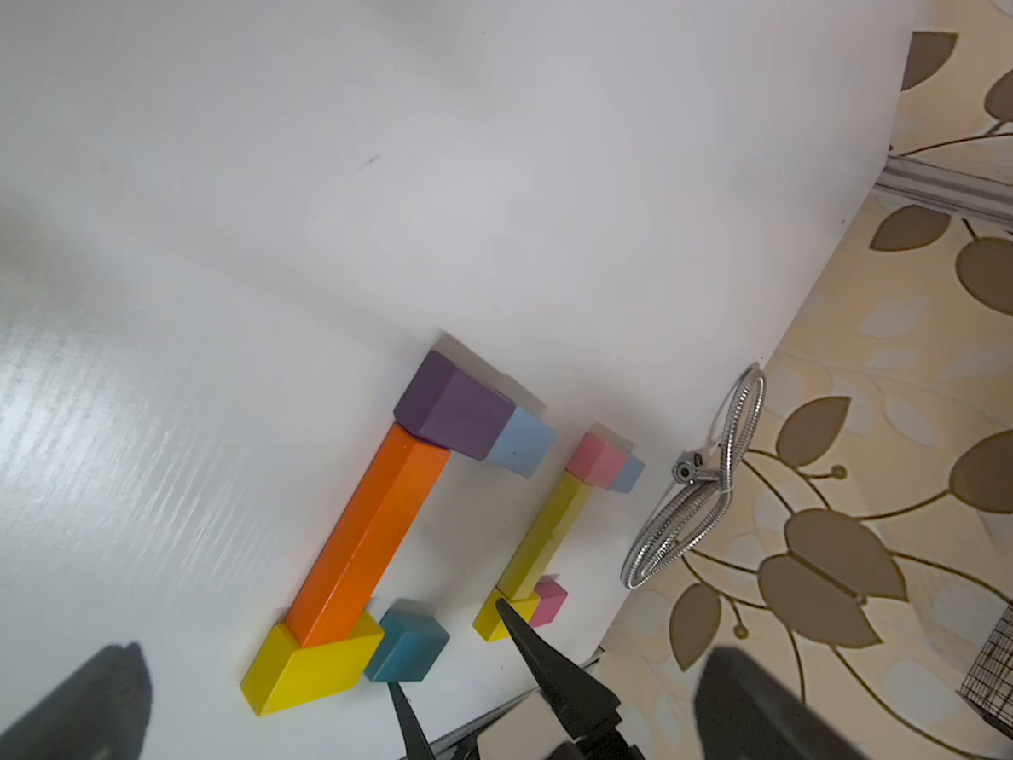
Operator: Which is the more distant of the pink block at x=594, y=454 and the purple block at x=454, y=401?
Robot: pink block
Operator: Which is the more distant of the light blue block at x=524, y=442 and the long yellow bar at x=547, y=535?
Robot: long yellow bar
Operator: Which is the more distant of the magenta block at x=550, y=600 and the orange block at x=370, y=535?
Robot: magenta block
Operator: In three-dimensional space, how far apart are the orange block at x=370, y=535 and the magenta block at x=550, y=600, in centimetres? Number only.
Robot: 27.2
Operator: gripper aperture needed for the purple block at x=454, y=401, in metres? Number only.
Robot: 0.028
